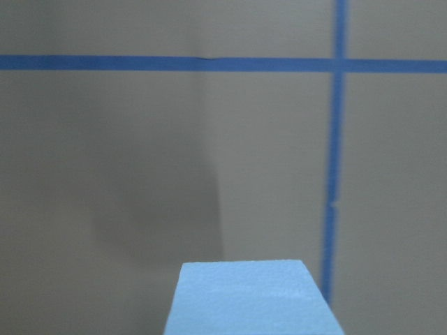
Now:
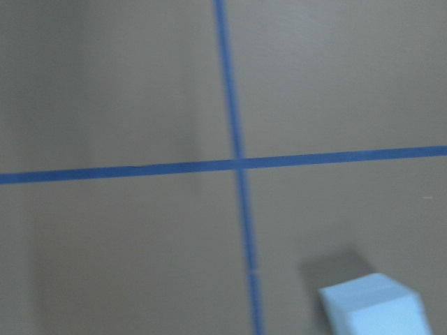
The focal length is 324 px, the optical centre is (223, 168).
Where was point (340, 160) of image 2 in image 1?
out of view
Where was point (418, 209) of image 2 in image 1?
out of view
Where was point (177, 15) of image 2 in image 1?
out of view
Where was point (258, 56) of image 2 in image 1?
out of view
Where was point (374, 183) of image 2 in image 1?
out of view
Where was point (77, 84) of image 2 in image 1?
out of view
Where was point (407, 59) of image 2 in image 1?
out of view
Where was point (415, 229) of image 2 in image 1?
out of view
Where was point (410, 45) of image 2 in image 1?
out of view
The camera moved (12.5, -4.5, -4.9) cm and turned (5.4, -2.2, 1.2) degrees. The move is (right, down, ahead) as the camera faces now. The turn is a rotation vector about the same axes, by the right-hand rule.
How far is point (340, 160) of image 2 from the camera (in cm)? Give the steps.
Match in image 1: out of view, so can't triangulate
Depth by eye: about 29.9 cm
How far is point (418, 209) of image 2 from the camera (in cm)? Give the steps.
Match in image 1: out of view, so can't triangulate
Depth by eye: about 30.2 cm
